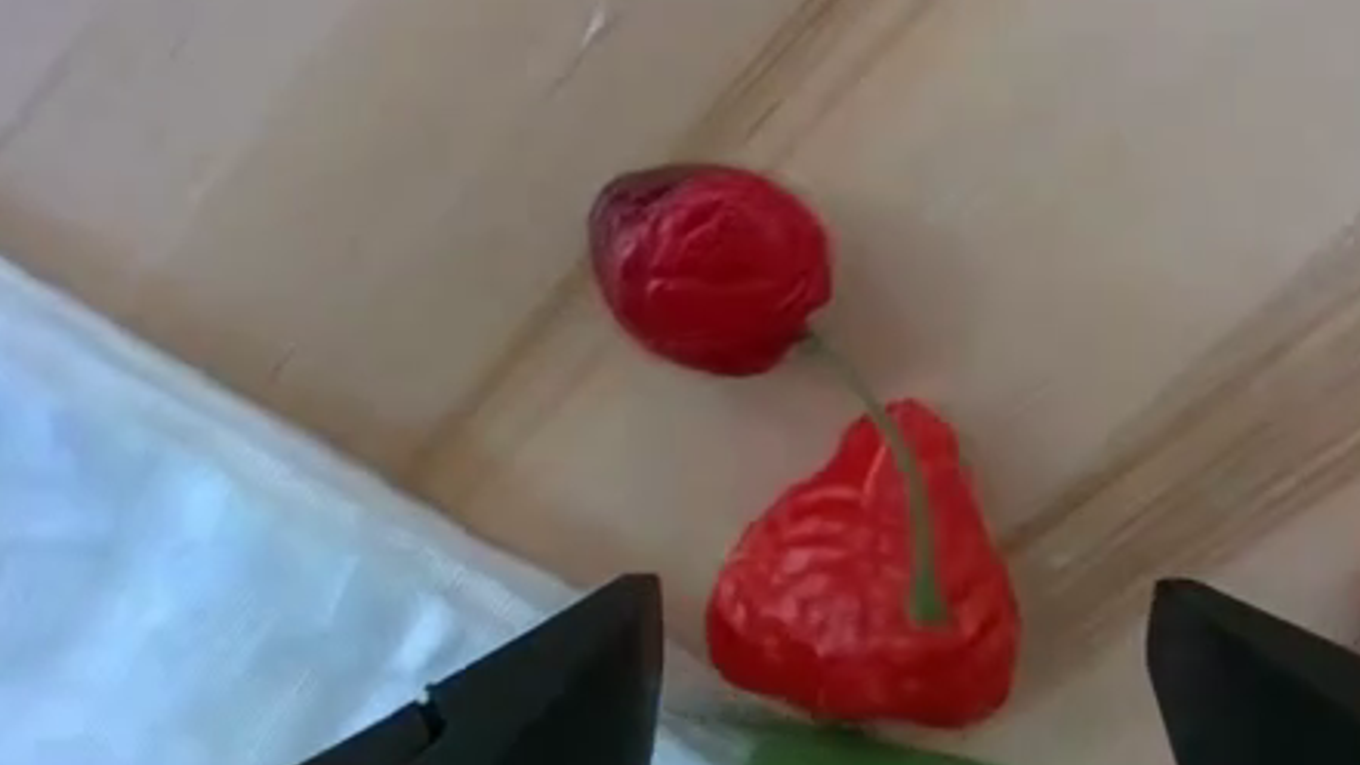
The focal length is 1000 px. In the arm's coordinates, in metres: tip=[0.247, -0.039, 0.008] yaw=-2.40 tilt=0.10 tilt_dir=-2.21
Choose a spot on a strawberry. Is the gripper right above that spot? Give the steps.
Strawberry: pixel (861, 581)
Where the gripper would land: (912, 618)
Gap right in the picture: about -0.006 m
Gap up in the picture: about 0.007 m
Picture right, in the arm's axes = (cos(yaw), sin(yaw)) = (cos(-2.40), sin(-2.40)) = (-0.737, -0.675)
Picture up, in the arm's axes = (-sin(yaw), cos(yaw)) = (0.675, -0.737)
Move = gap right * picture right + gap up * picture up = -0.006 * (-0.737, -0.675) + 0.007 * (0.675, -0.737) = (0.009, -0.001) m
New position = tip + move = (0.247, -0.039) + (0.009, -0.001) = (0.256, -0.040) m
Length of the move = sqrt(0.009^2 + (-0.001)^2) = 0.009 m
Lined up (within 0.02 m)? 0.009 < 0.02, so yes
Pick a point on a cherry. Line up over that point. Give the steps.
Cherry: pixel (713, 269)
Where the gripper would land: (912, 618)
Gap right in the picture: about -0.020 m
Gap up in the picture: about 0.039 m
Picture right, in the arm's axes = (cos(yaw), sin(yaw)) = (cos(-2.40), sin(-2.40)) = (-0.737, -0.675)
Picture up, in the arm's axes = (-sin(yaw), cos(yaw)) = (0.675, -0.737)
Move = gap right * picture right + gap up * picture up = -0.020 * (-0.737, -0.675) + 0.039 * (0.675, -0.737) = (0.041, -0.015) m
New position = tip + move = (0.247, -0.039) + (0.041, -0.015) = (0.288, -0.054) m
Length of the move = sqrt(0.041^2 + (-0.015)^2) = 0.044 m
Lined up before moving (within 0.02 m)? 0.044 >= 0.02, so no
